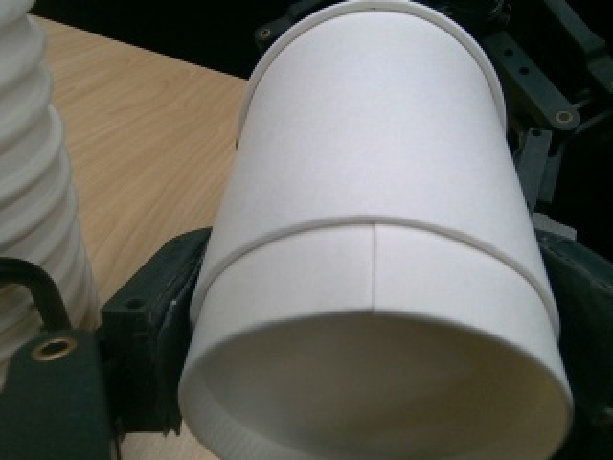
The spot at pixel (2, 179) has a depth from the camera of 10.1 cm.
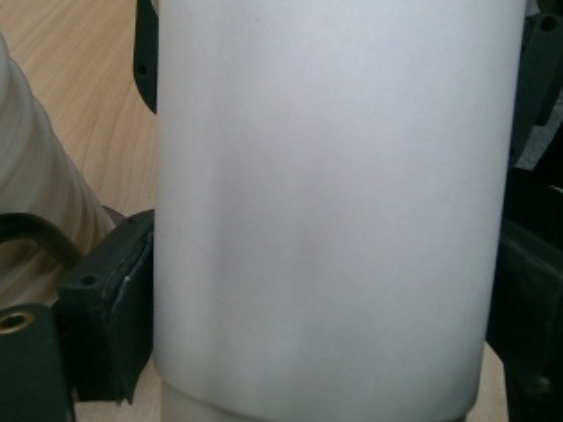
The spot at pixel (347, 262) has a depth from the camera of 5.5 cm.
